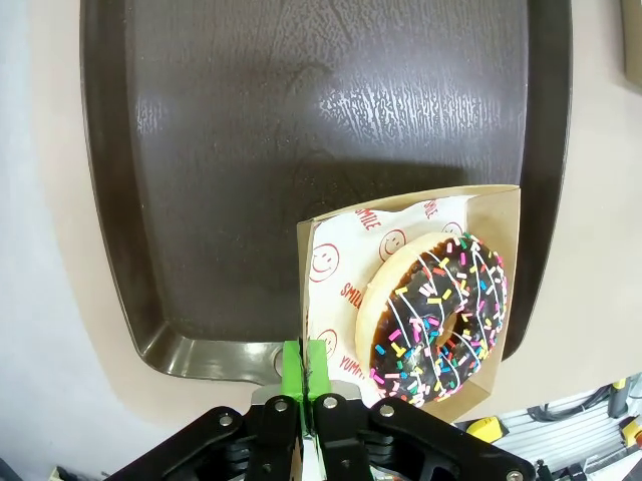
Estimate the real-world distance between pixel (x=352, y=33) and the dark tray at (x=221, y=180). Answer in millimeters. Approx. 116 mm.
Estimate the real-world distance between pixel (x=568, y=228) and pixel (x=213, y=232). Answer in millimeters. Approx. 262 mm.
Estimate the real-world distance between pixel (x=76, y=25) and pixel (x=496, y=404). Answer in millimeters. Approx. 471 mm.
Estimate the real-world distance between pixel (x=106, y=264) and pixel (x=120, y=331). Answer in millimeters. Approx. 62 mm.
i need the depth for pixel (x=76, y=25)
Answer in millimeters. Approx. 168 mm.
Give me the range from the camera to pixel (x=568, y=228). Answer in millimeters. Approx. 235 mm.
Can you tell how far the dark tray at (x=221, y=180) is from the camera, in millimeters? Approx. 213 mm.
